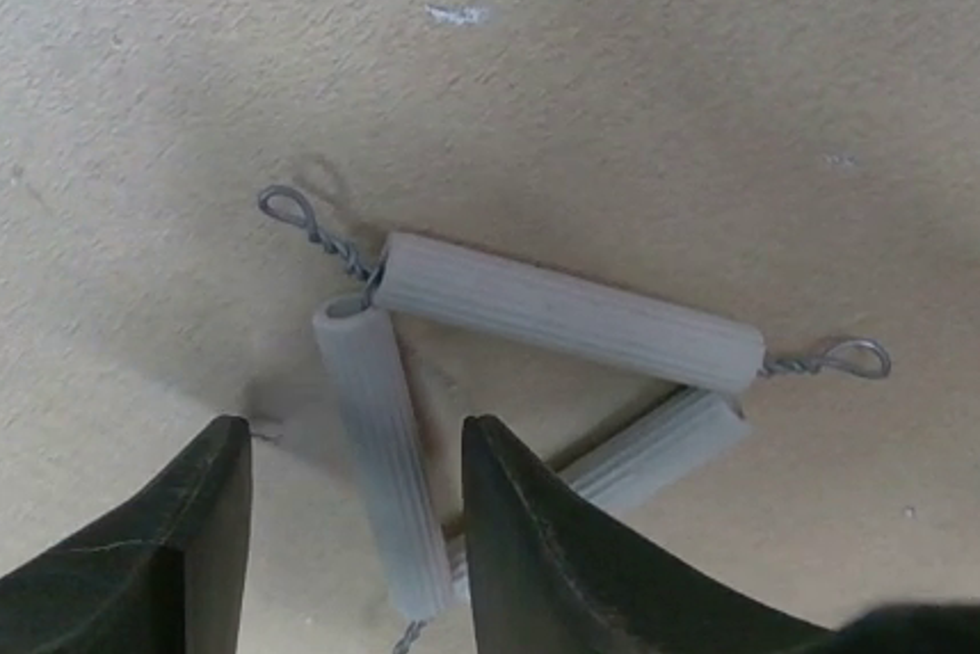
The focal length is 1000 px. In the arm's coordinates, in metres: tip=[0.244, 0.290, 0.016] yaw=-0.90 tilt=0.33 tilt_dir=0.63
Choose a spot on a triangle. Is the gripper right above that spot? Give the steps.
Triangle: pixel (569, 314)
Going straight down, the gripper lands at: (355, 433)
Gap right in the image ≈ 0.030 m
Gap up in the image ≈ 0.021 m
Image right, in the arm's axes = (cos(yaw), sin(yaw)) = (cos(-0.90), sin(-0.90)) = (0.622, -0.783)
Image up, in the arm's axes = (-sin(yaw), cos(yaw)) = (0.783, 0.622)
Move = gap right × image right + gap up × image up = 0.030 × (0.622, -0.783) + 0.021 × (0.783, 0.622) = (0.035, -0.010) m
New position = tip + move = (0.244, 0.290) + (0.035, -0.010) = (0.279, 0.280) m
Distance to move = √(0.035² + (-0.010)²) = 0.036 m
Lined up (within 0.02 m)? 0.036 ≥ 0.02, so no
